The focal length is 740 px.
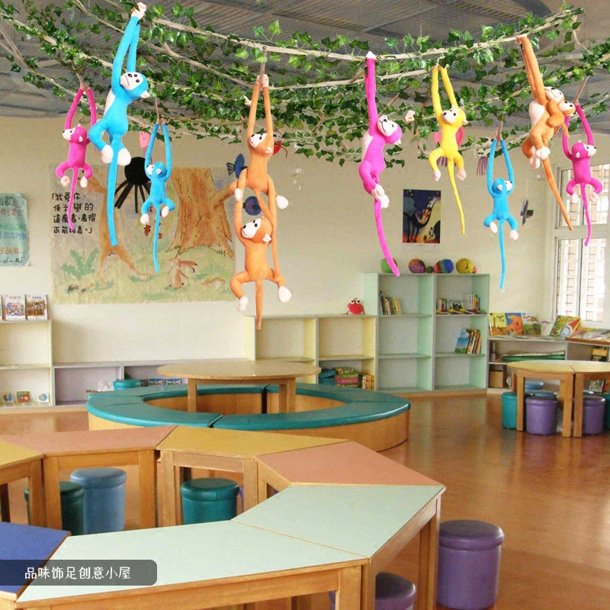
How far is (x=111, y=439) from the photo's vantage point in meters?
3.90

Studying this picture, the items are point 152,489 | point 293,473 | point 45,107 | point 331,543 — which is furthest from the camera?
point 45,107

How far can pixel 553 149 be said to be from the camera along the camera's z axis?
1081cm

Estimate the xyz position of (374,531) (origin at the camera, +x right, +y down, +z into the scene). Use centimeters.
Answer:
(24, 78, 253)

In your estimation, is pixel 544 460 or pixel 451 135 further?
pixel 544 460

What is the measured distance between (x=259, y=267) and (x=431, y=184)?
8143 millimetres

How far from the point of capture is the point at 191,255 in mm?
9352

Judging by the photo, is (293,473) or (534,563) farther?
(534,563)

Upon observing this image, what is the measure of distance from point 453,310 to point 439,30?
17.0ft

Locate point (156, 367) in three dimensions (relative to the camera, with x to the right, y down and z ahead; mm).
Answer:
(-1883, 799, 9344)

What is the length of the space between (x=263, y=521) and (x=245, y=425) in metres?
3.07

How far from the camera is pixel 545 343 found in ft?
34.9

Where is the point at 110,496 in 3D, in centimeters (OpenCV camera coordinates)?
(-116, 114, 439)

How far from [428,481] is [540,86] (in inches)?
67.1

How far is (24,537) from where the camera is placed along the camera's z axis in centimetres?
245

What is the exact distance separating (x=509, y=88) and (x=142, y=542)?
8.33ft

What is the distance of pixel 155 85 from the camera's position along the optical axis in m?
3.49

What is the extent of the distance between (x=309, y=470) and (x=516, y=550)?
1692 mm

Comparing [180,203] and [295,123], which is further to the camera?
[180,203]

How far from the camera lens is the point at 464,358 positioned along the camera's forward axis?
1070cm

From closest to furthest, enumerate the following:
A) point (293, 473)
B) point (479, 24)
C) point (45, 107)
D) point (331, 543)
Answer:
point (331, 543) < point (293, 473) < point (479, 24) < point (45, 107)

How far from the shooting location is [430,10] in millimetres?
5320

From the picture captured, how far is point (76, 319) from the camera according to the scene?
29.6 ft
